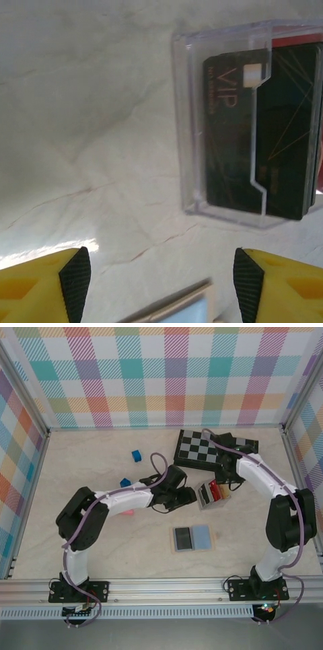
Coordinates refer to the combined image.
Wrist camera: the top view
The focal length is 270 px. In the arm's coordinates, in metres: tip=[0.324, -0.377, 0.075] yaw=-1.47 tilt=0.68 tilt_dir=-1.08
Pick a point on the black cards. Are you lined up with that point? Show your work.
Black cards: pixel (264, 128)
Going straight down, the gripper lands at: (98, 213)
Gap right in the picture ≈ 0.073 m
Gap up in the picture ≈ 0.042 m
Picture right, in the arm's axes = (cos(yaw), sin(yaw)) = (cos(-1.47), sin(-1.47)) = (0.101, -0.995)
Picture up, in the arm's axes = (-sin(yaw), cos(yaw)) = (0.995, 0.101)
Move = gap right × picture right + gap up × picture up = 0.073 × (0.101, -0.995) + 0.042 × (0.995, 0.101) = (0.049, -0.068) m
Target = tip + move = (0.324, -0.377) + (0.049, -0.068) = (0.373, -0.445) m
Distance to move = √(0.049² + (-0.068)²) = 0.084 m
Lined up (within 0.02 m)? 0.084 ≥ 0.02, so no
